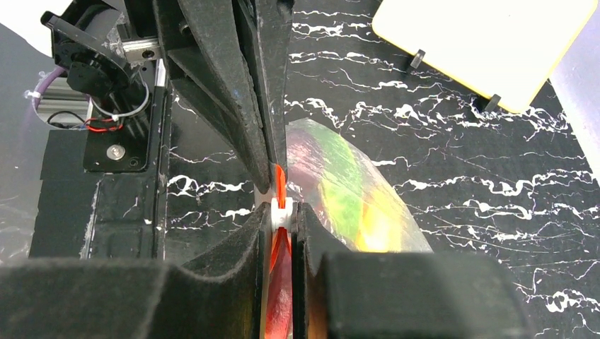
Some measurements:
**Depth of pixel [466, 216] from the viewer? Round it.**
About 0.45 m.

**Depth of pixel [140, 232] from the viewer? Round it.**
About 0.35 m.

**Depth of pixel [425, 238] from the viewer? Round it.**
About 0.42 m.

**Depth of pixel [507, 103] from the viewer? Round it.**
About 0.51 m.

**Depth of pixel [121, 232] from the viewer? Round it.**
About 0.34 m.

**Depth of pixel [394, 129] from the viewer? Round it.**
About 0.47 m.

